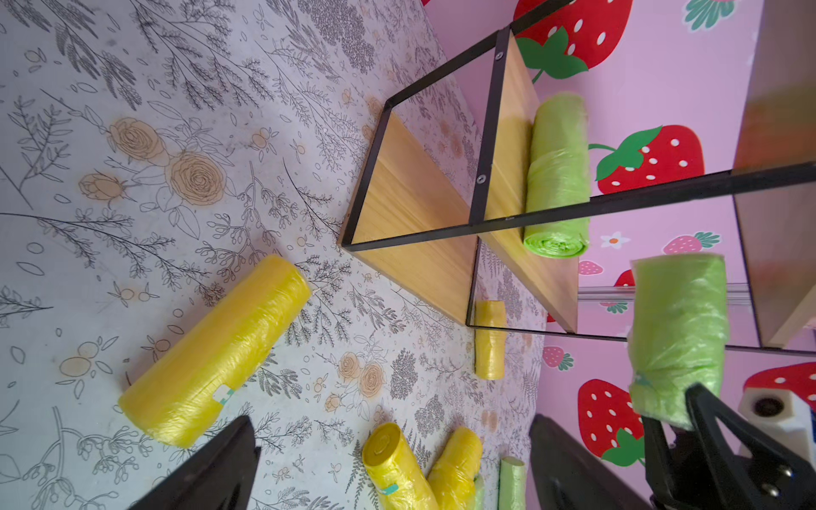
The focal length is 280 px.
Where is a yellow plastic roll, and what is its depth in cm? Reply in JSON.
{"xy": [174, 402], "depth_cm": 17.6}
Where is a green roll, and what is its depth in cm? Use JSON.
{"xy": [678, 337], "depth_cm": 22.3}
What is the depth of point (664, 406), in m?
0.222
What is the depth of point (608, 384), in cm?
73.1
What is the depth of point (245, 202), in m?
0.251
